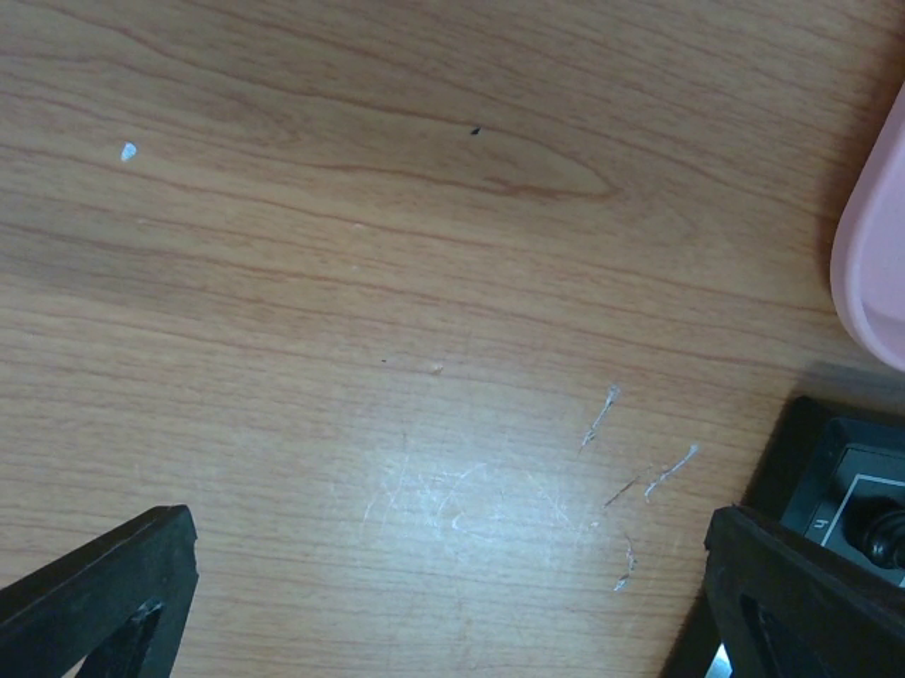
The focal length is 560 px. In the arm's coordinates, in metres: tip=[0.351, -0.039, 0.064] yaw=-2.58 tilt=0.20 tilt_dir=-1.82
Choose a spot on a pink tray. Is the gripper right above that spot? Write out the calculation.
Pink tray: pixel (868, 247)
Going straight down, the gripper lands at: (422, 416)
Gap right in the picture ≈ 0.116 m
Gap up in the picture ≈ 0.042 m
Picture right, in the arm's axes = (cos(yaw), sin(yaw)) = (cos(-2.58), sin(-2.58)) = (-0.846, -0.533)
Picture up, in the arm's axes = (-sin(yaw), cos(yaw)) = (0.533, -0.846)
Move = gap right · picture right + gap up · picture up = 0.116 · (-0.846, -0.533) + 0.042 · (0.533, -0.846) = (-0.076, -0.097) m
Goal = tip + move = (0.351, -0.039) + (-0.076, -0.097) = (0.275, -0.136) m
Distance to move = √((-0.076)² + (-0.097)²) = 0.123 m
Lined up (within 0.02 m)? 0.123 ≥ 0.02, so no
